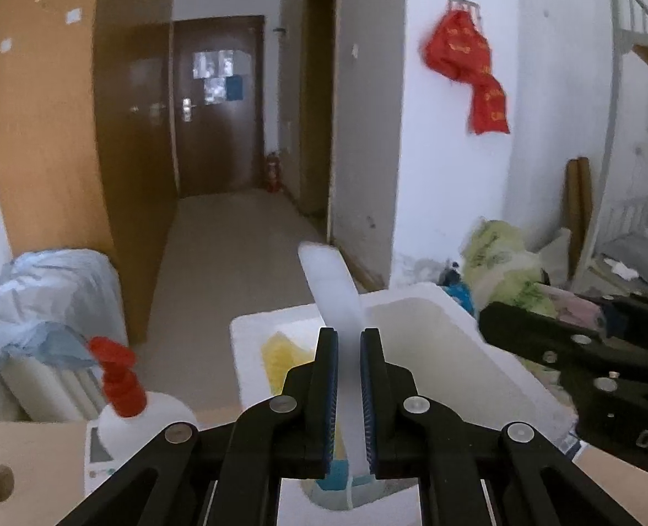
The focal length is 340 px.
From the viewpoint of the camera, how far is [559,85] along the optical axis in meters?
1.47

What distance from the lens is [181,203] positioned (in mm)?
3414

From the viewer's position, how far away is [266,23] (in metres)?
3.00

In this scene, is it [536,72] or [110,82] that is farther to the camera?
[536,72]

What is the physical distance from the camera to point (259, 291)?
196.9cm

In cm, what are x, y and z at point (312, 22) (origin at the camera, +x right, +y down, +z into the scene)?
(-12.1, -187.4, 216.7)

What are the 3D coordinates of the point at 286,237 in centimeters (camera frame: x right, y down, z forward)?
(-29.0, -19.5, 262.7)

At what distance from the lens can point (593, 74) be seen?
59.12 inches

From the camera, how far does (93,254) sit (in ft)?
3.88

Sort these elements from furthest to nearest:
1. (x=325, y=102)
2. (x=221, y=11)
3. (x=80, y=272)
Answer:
(x=221, y=11) > (x=325, y=102) > (x=80, y=272)

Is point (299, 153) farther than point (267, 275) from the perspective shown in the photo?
Yes

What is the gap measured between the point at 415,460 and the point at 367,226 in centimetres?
178.4

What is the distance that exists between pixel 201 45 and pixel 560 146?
11.383 ft

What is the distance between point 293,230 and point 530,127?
1921mm

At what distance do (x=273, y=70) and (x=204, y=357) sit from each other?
3.12 m

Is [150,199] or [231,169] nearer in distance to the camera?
[150,199]

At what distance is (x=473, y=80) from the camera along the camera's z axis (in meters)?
1.24

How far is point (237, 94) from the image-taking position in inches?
129.61

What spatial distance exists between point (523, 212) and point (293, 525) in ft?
6.97

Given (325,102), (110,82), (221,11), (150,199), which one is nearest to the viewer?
(110,82)

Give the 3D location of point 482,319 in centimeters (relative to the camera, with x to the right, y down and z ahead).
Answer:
(6.6, 2.4, 12.9)

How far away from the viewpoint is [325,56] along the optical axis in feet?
7.51
